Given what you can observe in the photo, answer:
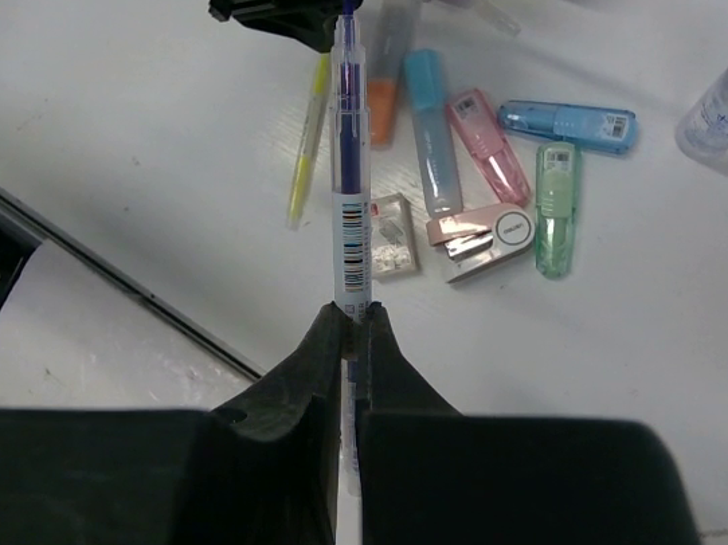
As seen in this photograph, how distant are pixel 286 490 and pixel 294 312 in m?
0.34

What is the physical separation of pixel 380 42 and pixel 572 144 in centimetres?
14.9

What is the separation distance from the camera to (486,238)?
1.075ft

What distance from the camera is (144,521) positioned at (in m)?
0.03

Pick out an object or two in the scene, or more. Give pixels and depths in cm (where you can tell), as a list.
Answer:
- pink marker [488, 146]: 34.1 cm
- pink-white stapler [482, 230]: 32.7 cm
- clear blue-tipped pen [352, 173]
- small packet [394, 238]: 35.2 cm

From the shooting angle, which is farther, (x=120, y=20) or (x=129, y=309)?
(x=120, y=20)

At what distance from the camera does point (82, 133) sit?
0.45m

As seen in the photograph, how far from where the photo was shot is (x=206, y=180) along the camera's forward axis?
0.41m

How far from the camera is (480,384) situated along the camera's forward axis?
1.132 ft

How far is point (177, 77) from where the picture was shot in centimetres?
42.8

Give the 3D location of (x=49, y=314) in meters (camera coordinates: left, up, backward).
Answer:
(0.260, -0.035, -0.440)

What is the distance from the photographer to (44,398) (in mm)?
440

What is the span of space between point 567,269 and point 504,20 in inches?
6.94

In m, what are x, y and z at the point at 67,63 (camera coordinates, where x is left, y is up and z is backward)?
(0.264, 0.186, -0.463)

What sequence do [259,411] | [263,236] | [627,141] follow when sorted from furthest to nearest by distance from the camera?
[263,236]
[627,141]
[259,411]

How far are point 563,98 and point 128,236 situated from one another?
1.143 feet

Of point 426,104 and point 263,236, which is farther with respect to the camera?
point 263,236

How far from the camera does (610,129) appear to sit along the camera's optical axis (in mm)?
317
